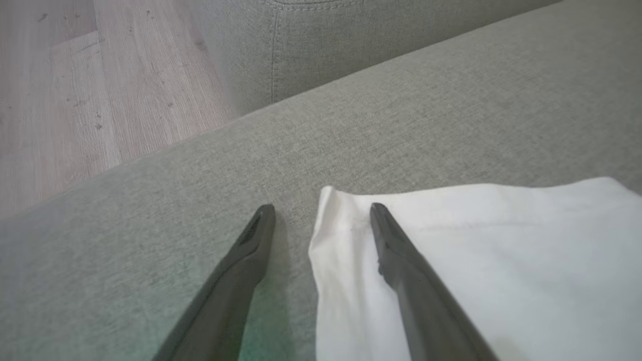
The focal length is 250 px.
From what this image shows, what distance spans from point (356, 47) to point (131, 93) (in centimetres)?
58.5

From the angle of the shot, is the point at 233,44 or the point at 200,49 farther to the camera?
the point at 200,49

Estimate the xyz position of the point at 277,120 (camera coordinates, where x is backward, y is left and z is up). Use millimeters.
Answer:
(-143, 25, 41)

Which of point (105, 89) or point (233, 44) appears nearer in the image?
point (233, 44)

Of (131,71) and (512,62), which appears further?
(131,71)

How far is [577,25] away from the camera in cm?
16.8

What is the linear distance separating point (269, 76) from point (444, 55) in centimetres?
16.8

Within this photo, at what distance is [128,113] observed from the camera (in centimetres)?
54.6

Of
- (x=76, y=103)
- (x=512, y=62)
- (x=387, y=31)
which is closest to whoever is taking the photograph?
(x=512, y=62)

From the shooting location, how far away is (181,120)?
0.544 metres

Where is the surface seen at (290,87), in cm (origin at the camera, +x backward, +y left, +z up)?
(-25.9, 3.2, 10.9)

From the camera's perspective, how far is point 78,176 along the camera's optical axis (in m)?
0.492

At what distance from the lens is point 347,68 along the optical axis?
0.835 feet

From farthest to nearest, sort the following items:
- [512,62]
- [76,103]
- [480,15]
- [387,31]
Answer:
[76,103] > [480,15] > [387,31] > [512,62]

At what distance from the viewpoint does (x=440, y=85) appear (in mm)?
144

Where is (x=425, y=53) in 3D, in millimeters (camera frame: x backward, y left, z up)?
(-163, -70, 93)

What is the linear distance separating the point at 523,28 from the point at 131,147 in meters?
0.655

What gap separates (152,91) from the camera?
568mm

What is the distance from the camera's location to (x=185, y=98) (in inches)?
22.23

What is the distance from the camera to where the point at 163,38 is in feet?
2.050

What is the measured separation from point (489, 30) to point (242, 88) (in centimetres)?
24.1

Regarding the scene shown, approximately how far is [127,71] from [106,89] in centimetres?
6.7

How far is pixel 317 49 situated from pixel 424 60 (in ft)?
0.381
